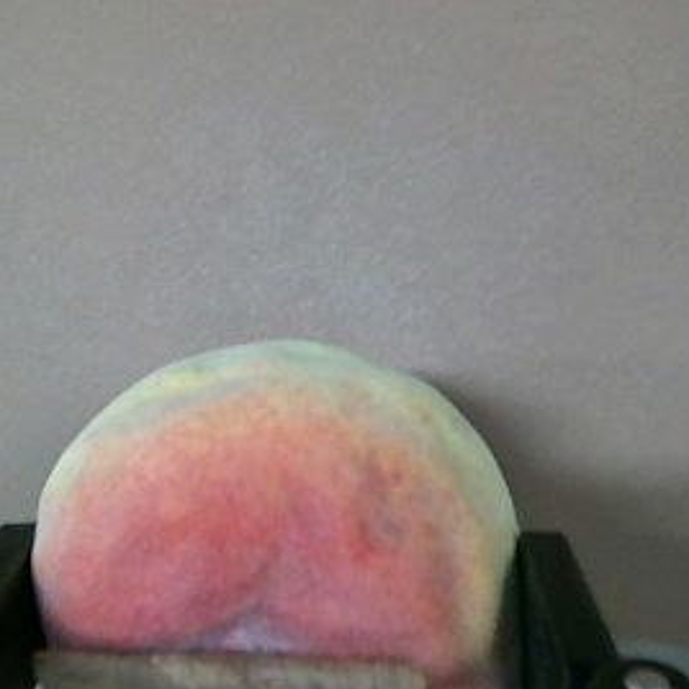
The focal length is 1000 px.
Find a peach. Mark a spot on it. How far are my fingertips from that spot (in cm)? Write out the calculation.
Where the fingertips would meet: pixel (290, 569), depth ≈ 16.4 cm
Peach: pixel (284, 497), depth ≈ 13.1 cm
Forward = object depth - fingertip depth = 13.1 - 16.4 = -3.3 cm
Right of the fingertips ≈ 0.1 cm
Down from the fingertips ≈ -2.2 cm
Straight-line distance = √(forward² + right² + down²) = √((-3.3)² + 0.1² + (-2.2)²) = 4.0 cm
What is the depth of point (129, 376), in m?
0.21
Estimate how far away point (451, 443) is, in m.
0.14
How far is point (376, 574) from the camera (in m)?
0.13
